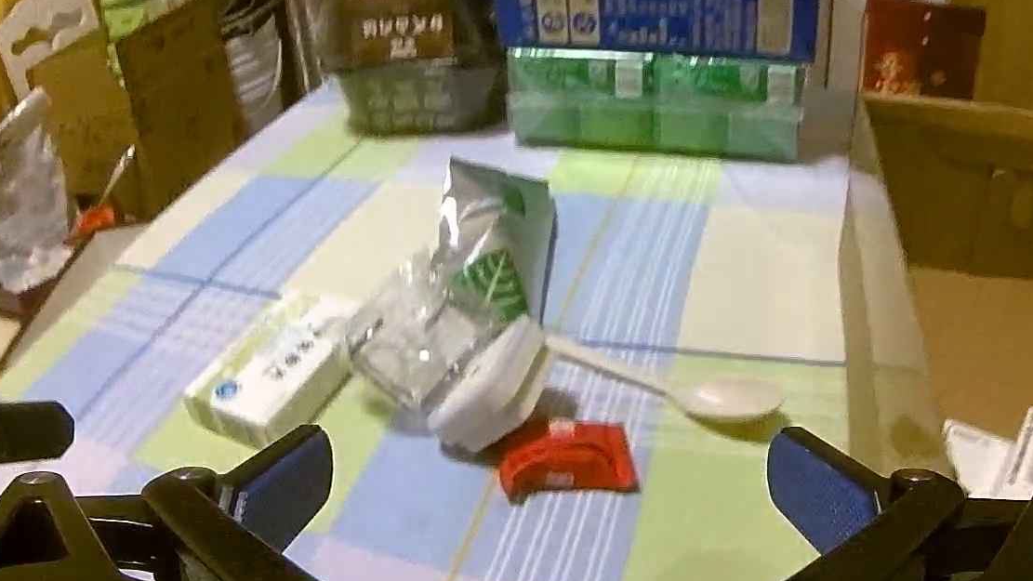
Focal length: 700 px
Operator: Any idea how wide the red packet at (566, 460) is, in centimetres? Just the number.
Robot: 3.5
Operator: Can you tell how far the small white case at (493, 386) is from the camera, in centimetres? Just the number.
Robot: 31.7
Operator: Which sits further from the lens, the crumpled silver foil bag at (493, 238) or the white spoon at (730, 399)?
Robot: crumpled silver foil bag
Operator: Which object has the greater depth, the red packet at (566, 460) or the open cardboard box at (1008, 302)?
Robot: open cardboard box
Operator: Looking at this picture, how long is the red packet at (566, 460), in centimetres? Just the number.
Robot: 6.6
Operator: How far is the red packet at (566, 460) to the white spoon at (730, 399), in centimetres? Just the number.
Robot: 9.7
